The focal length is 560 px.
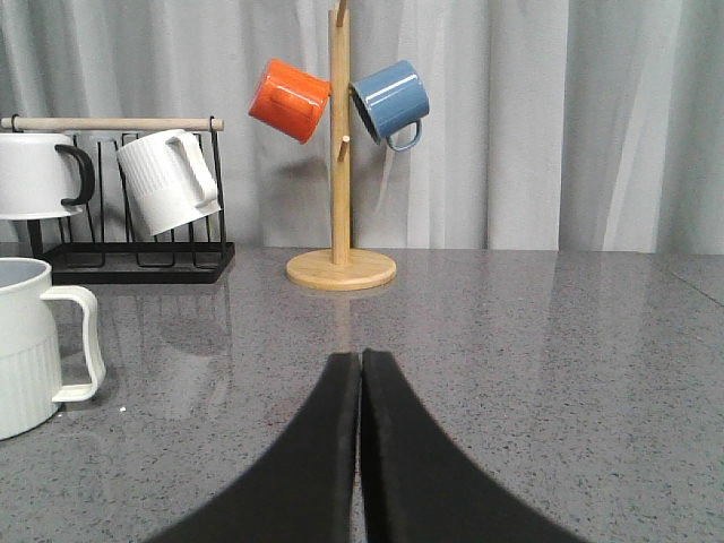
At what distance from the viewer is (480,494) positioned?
63mm

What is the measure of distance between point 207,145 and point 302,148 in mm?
125

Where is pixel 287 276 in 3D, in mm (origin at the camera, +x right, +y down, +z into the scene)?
(-82, 21, 648)

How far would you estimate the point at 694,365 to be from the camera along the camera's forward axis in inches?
17.57

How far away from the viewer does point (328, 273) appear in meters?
0.64

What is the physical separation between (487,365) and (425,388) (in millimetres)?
63

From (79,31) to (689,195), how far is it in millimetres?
828

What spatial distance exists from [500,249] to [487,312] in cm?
23.8

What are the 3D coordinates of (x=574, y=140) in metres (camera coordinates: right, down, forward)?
(0.281, -0.153, 0.731)

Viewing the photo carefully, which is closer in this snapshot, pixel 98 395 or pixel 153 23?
pixel 98 395

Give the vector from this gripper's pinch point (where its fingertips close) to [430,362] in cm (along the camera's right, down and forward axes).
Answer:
(5.5, 5.2, 33.2)

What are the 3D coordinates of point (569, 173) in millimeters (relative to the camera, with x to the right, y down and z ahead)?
(281, -113, 745)

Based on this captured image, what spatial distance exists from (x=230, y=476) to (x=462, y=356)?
0.709 ft

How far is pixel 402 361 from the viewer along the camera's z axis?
1.478 feet

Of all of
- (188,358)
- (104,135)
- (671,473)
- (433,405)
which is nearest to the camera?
(671,473)

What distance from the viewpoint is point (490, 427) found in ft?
1.19

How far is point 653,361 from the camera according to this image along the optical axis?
17.82 inches

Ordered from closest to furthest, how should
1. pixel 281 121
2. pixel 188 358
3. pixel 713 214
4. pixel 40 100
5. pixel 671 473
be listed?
pixel 671 473 → pixel 188 358 → pixel 281 121 → pixel 713 214 → pixel 40 100

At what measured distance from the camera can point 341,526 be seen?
0.209ft

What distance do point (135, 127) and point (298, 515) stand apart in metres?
0.68

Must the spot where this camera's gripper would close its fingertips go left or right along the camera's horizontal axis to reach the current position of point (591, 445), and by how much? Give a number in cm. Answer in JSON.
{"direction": "right", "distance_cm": 14.0}

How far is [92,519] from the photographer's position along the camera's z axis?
0.926 ft

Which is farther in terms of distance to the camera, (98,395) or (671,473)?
(98,395)

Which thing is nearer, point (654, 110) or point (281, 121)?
point (281, 121)

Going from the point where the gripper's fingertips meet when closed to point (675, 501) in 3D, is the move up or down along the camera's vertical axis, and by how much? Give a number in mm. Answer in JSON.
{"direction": "down", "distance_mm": 97}

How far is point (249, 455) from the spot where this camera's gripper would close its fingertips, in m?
0.24

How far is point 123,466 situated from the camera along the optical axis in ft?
1.06
